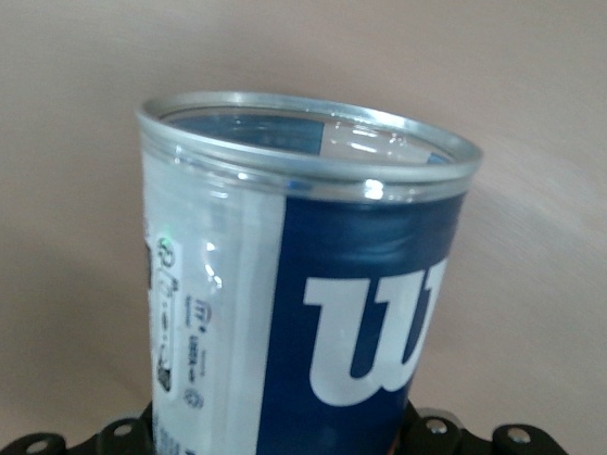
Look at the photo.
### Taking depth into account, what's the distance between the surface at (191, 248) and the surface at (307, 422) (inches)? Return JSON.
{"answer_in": 1.8}

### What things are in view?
An open container with a metal rim and black gripper parts are in view against a plain beige surface.

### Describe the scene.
A clear, open-topped cylindrical container with a metal rim and a blue and white label stands in front of a plain beige background. Black gripper parts with metal fasteners are visible on both sides at the bottom of the view.

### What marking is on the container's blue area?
A large white letter W

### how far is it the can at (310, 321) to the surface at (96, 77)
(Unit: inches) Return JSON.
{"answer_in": 7.5}

